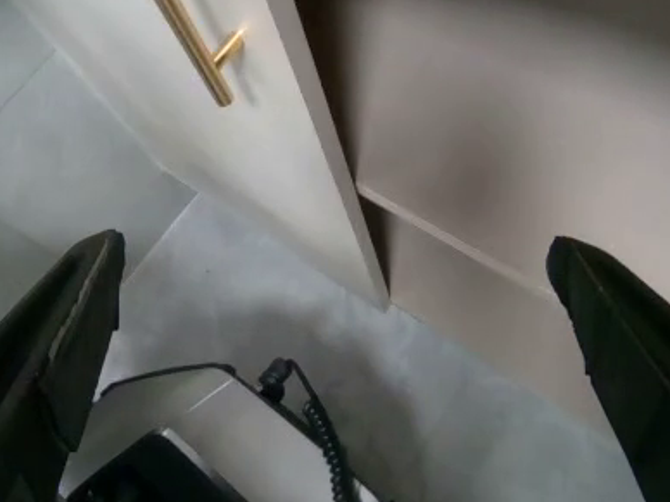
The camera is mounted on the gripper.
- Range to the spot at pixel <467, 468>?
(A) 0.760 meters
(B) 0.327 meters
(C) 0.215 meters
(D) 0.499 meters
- (A) 0.760 meters
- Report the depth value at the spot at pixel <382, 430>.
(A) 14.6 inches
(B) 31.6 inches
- (B) 31.6 inches
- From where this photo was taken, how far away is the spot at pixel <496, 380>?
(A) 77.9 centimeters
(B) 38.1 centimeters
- (A) 77.9 centimeters
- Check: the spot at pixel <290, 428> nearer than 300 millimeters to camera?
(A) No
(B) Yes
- (A) No
